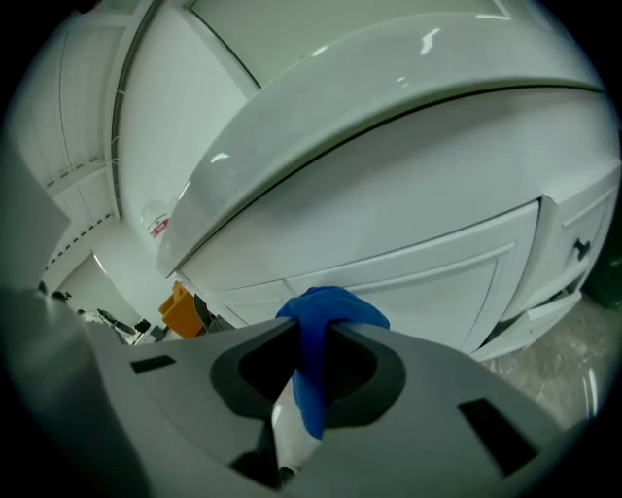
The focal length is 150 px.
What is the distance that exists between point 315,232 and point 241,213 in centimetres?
7.6

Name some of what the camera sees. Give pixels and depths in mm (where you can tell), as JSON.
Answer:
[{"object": "cloth", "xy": [328, 314], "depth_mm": 100}, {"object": "door handle", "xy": [581, 248]}]

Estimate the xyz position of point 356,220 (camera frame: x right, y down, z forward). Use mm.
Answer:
(35, -21, 113)

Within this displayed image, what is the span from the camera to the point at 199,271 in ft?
0.82

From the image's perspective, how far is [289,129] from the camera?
0.221 ft

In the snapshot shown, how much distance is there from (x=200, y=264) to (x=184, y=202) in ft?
0.51

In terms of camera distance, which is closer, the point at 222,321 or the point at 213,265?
the point at 213,265

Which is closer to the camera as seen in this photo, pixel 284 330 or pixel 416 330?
pixel 284 330

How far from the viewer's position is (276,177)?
0.09m

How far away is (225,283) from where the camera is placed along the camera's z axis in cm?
24.3

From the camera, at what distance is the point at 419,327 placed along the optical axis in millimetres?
183

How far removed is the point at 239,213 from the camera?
0.448ft

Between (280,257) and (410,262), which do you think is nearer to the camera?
(410,262)

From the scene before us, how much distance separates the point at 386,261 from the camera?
12.9cm

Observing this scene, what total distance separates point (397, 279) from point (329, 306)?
0.275 feet

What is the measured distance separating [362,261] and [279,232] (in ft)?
0.28

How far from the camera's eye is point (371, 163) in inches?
3.38

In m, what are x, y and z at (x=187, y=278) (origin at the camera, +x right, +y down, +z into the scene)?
(-0.317, 0.082, 0.300)
